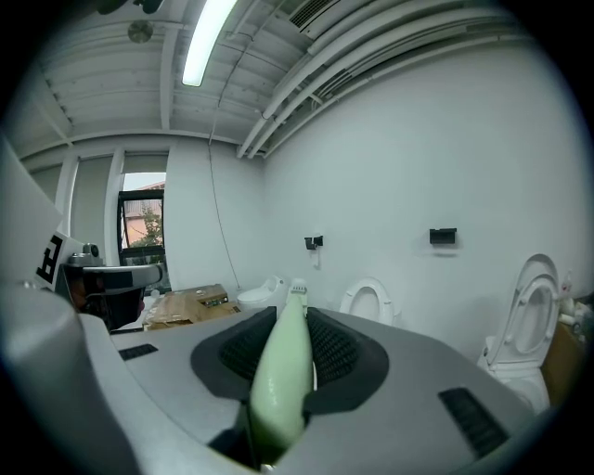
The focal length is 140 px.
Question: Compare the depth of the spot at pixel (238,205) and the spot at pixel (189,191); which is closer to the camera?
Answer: the spot at pixel (189,191)

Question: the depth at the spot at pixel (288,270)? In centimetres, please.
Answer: 201 cm

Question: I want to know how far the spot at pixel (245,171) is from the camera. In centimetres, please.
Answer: 222 cm

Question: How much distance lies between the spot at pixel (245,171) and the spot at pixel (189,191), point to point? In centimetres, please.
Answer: 98 cm

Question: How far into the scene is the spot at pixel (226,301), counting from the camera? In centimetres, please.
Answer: 143 cm

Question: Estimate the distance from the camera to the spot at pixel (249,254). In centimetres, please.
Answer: 220 cm

